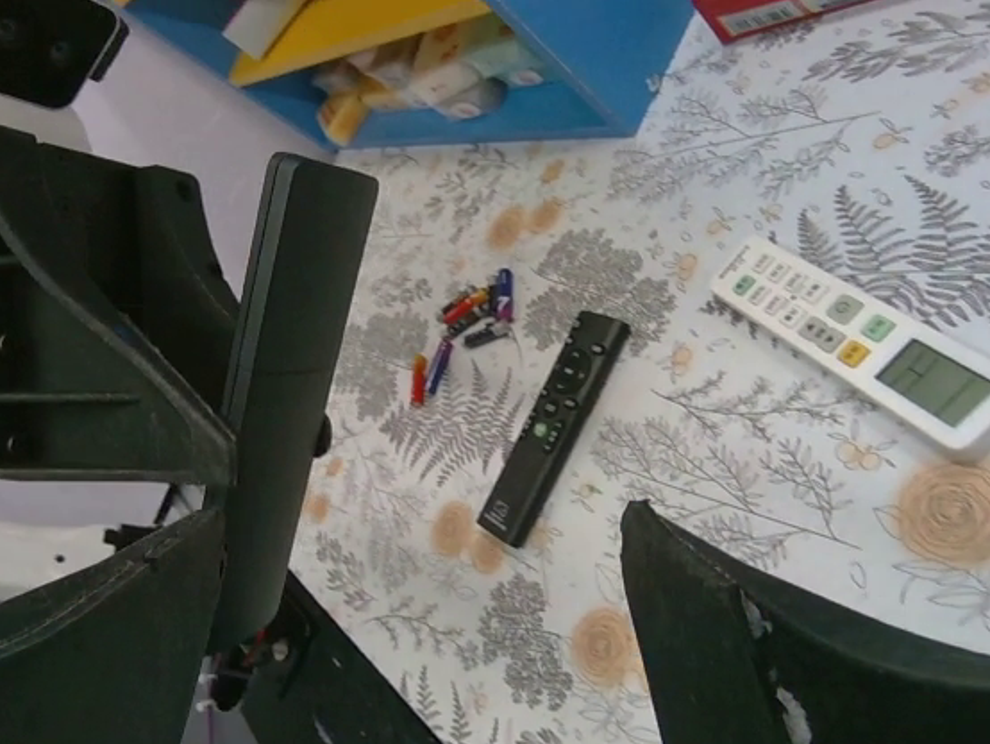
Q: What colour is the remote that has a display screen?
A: The remote with the screen is white.
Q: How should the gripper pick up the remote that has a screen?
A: Grip it gently across its narrow sides and avoid pressing on the screen or the buttons.
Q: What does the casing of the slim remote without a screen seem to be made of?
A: Hard plastic
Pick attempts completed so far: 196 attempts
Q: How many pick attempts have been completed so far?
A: 196 attempts
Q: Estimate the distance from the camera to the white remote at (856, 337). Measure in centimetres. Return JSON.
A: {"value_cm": 30.3}
